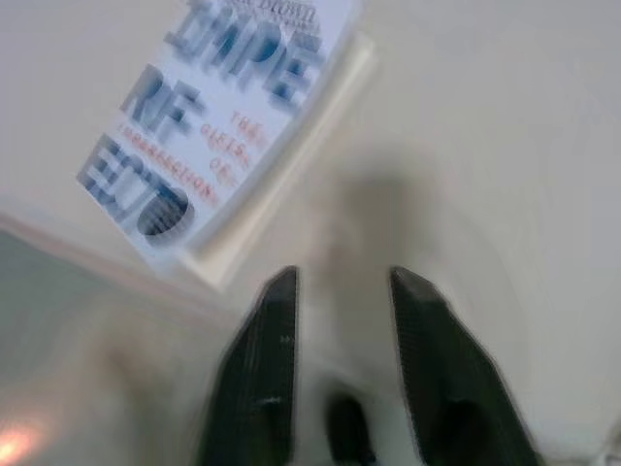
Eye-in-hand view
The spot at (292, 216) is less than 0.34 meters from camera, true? yes
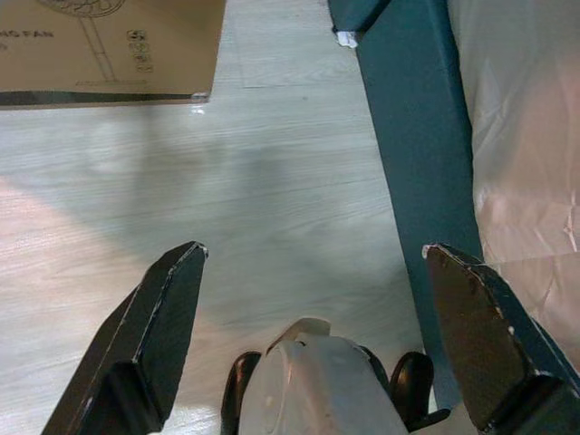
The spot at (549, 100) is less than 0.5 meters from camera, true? yes
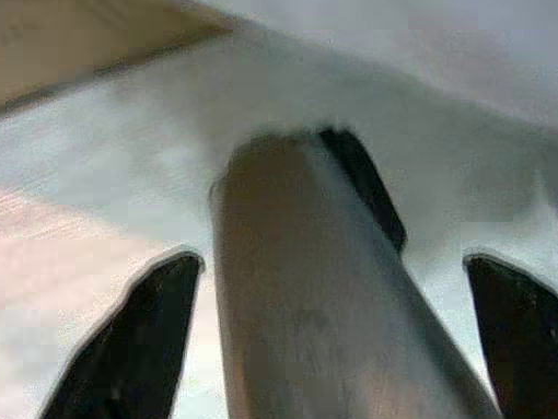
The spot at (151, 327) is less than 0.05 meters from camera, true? no
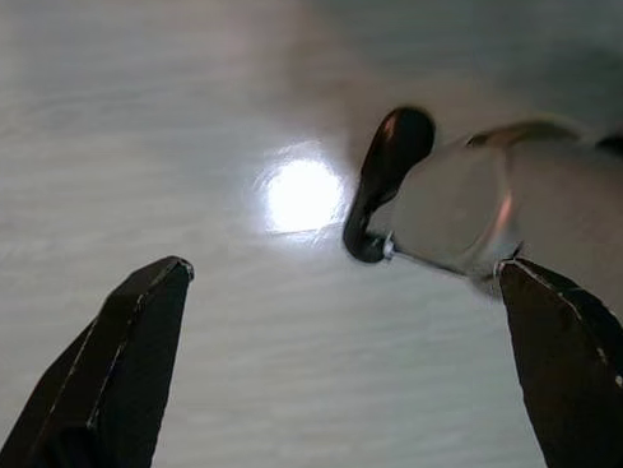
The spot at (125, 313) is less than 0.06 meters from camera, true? no
